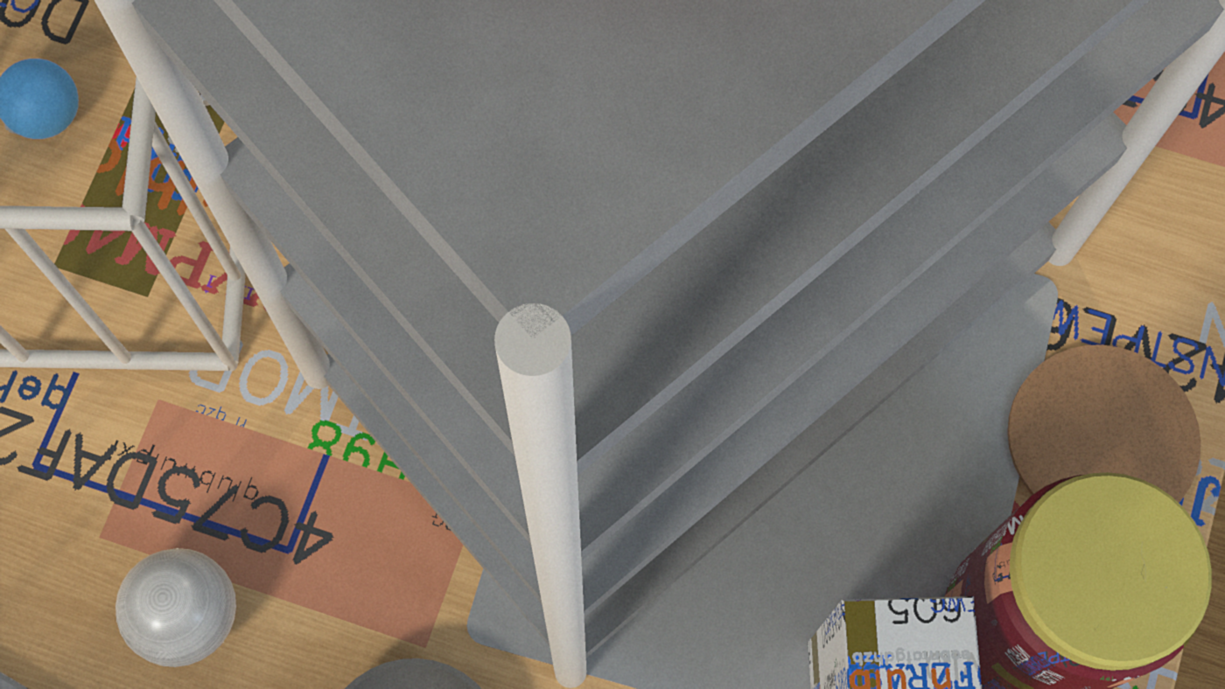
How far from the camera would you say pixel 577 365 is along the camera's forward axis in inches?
19.59

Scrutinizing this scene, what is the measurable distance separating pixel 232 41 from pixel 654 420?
0.659 feet

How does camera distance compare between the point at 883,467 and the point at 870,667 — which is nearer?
the point at 870,667

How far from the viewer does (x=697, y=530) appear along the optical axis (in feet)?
2.891

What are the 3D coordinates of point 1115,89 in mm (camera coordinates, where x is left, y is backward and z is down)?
(-190, -669, -97)

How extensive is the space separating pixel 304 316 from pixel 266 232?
0.402ft

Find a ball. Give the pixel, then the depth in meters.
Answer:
(175,607), 0.829 meters

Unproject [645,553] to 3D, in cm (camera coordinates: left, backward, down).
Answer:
(-1.4, -74.5, 8.8)

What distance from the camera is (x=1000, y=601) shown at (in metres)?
0.758

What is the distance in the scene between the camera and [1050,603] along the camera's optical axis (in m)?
0.734

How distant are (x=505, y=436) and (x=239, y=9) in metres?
0.157

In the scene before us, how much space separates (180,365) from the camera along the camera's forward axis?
35.96 inches

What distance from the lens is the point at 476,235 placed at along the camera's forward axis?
1.213 feet

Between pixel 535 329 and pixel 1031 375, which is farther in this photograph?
pixel 1031 375

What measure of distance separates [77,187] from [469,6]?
623 millimetres

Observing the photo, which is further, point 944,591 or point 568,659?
point 944,591

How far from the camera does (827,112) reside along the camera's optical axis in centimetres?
38.6

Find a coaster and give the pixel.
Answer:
(1103, 421)

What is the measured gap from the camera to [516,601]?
870mm
